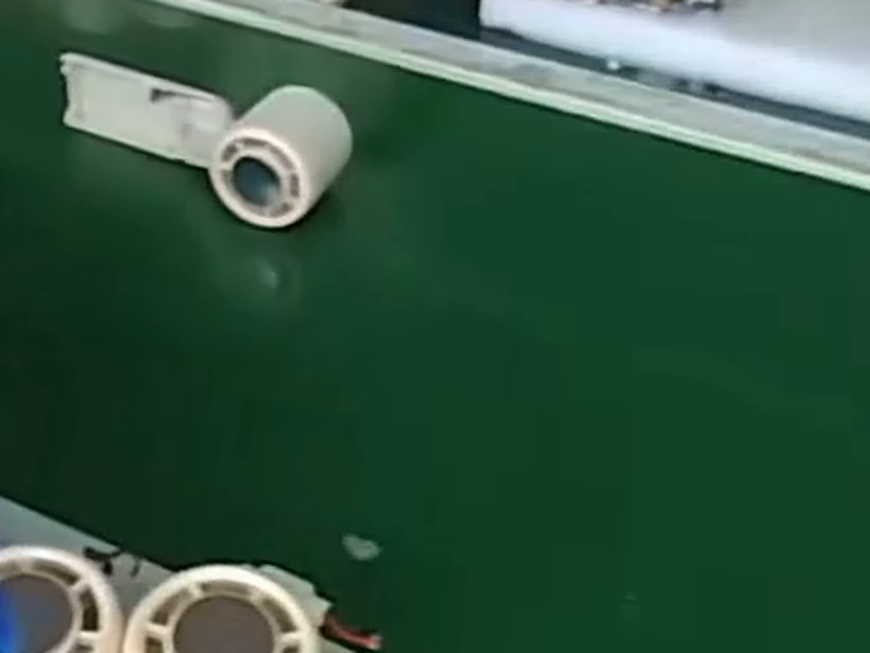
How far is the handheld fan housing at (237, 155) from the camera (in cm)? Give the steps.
Edge pixels: (63, 120), (349, 162)
Real size ≈ 15.1 cm
Size in the image = sqrt((349 - 63)^2 + (162 - 120)^2) = 289 px
Focal length ≈ 1210 px
Depth = focal length * real size / size in the image = 1210 * 15.1 / 289 = 63.2 cm
